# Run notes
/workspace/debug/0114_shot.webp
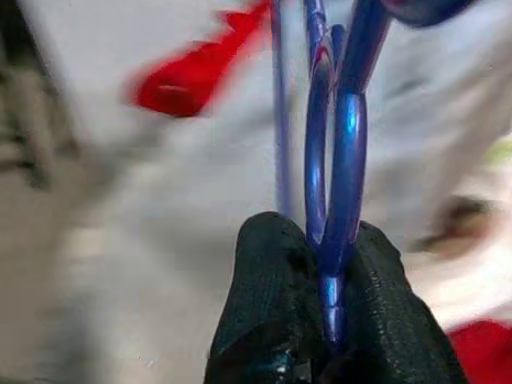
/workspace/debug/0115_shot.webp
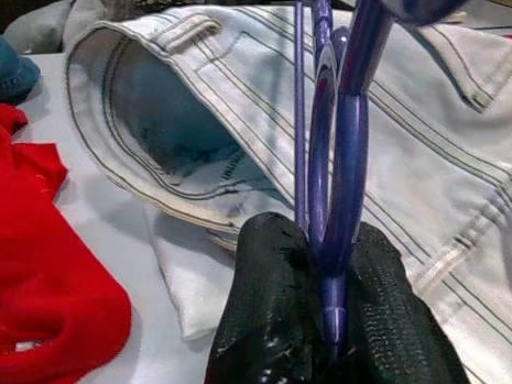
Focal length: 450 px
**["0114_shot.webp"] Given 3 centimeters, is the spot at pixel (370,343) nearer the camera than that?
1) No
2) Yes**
1

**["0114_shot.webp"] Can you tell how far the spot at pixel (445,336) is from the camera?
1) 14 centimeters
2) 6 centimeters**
2

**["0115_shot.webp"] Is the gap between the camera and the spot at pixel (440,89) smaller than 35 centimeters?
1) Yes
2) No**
1

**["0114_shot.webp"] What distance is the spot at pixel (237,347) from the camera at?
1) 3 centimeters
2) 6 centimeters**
2

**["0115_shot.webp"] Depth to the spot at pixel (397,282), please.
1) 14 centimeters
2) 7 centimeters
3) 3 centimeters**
2

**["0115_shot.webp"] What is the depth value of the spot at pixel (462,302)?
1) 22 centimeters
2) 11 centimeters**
1

